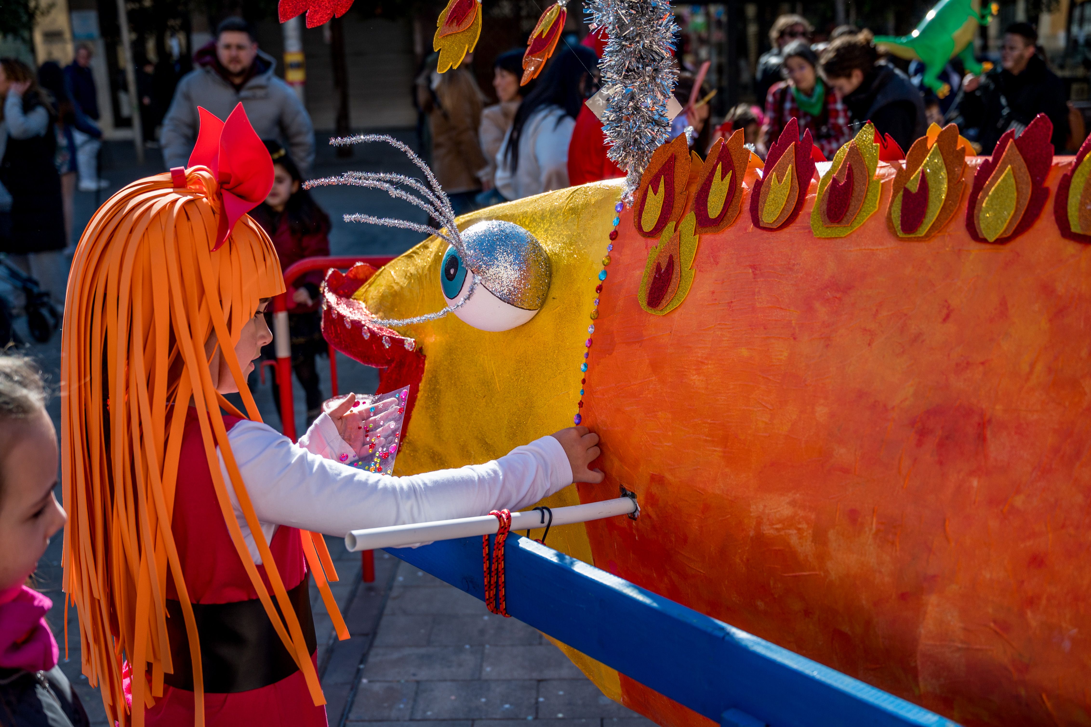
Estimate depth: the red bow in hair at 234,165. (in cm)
182.6 cm
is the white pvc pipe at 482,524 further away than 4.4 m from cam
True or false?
false
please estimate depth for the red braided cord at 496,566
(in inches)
75.8 in
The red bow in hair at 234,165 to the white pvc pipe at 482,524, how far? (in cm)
58.4 cm
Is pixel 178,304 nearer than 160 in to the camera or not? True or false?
true
